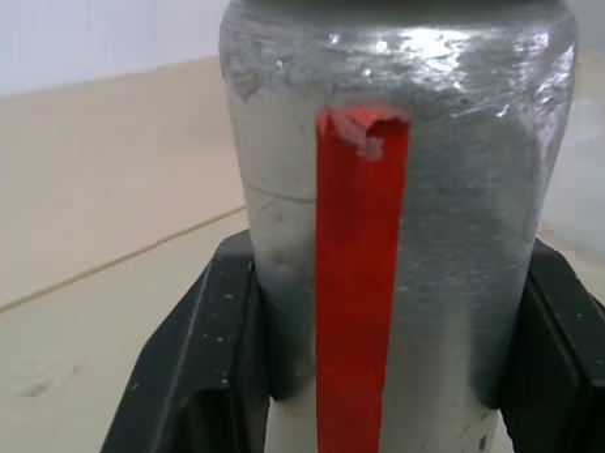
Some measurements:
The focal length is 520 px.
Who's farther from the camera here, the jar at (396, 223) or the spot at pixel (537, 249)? The spot at pixel (537, 249)
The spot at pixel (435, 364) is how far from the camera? Roughly 0.067 m
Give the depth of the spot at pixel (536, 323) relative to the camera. Roughly 0.068 m
